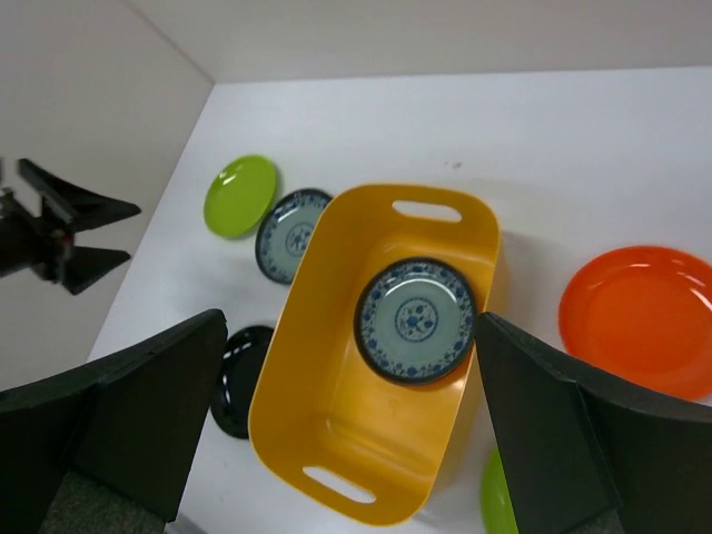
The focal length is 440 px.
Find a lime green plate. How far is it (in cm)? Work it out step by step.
Location: (238, 199)
Opposite edges: (213, 232), (266, 160)
Apparent span = √((266 − 213)² + (232 − 160)²) = 89 px
True span ≈ 14.8 cm
Depth = focal length × true span ÷ apparent span = 440 × 14.8 ÷ 89 = 73.2 cm
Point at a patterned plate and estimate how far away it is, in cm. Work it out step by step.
Location: (416, 310)
Opposite edges: (415, 258), (415, 383)
Apparent span = 383 − 258 = 125 px
True span ≈ 14.4 cm
Depth = focal length × true span ÷ apparent span = 440 × 14.4 ÷ 125 = 50.7 cm
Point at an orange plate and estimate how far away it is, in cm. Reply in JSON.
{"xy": [634, 308], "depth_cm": 41.9}
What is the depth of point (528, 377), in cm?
9.9
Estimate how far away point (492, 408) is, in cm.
12.8
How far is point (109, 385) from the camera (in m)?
0.083
